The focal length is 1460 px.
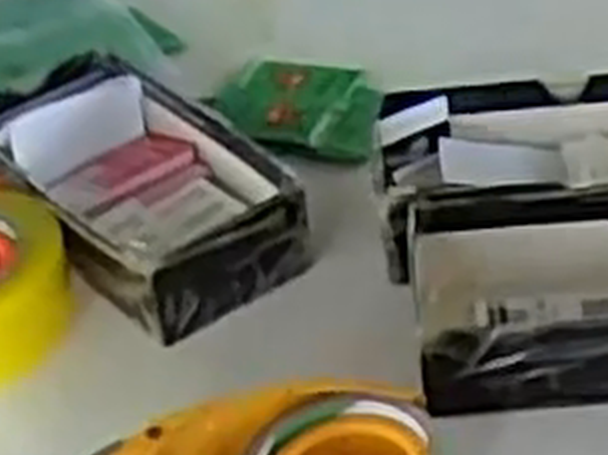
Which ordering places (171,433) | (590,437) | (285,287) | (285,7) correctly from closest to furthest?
1. (171,433)
2. (590,437)
3. (285,287)
4. (285,7)

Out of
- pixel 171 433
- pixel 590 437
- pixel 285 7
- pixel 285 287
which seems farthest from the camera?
pixel 285 7

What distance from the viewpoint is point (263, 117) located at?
85.6 cm

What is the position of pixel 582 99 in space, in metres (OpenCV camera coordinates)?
(0.152, -0.070, 0.787)

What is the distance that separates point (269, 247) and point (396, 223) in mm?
64

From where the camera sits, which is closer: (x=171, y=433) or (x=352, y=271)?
(x=171, y=433)

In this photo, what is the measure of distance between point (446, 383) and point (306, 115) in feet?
0.781

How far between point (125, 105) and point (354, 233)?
148 millimetres

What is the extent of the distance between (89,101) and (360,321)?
0.619 ft

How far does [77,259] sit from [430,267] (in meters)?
0.180

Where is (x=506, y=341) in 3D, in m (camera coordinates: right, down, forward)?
(0.091, 0.051, 0.649)

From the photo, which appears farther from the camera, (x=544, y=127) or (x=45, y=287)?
(x=544, y=127)

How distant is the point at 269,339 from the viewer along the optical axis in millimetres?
738

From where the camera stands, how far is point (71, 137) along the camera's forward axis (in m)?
0.796

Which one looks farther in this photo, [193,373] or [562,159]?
[562,159]

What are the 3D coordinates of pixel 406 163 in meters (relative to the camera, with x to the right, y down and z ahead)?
(0.056, -0.035, 0.798)

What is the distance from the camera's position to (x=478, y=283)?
0.744 meters

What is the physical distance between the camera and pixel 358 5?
39.16 inches

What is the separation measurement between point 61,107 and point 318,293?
0.172 metres

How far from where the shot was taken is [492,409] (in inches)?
26.62

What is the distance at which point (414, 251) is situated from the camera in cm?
72.7

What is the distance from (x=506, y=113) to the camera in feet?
2.599

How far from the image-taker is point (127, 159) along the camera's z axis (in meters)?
0.805
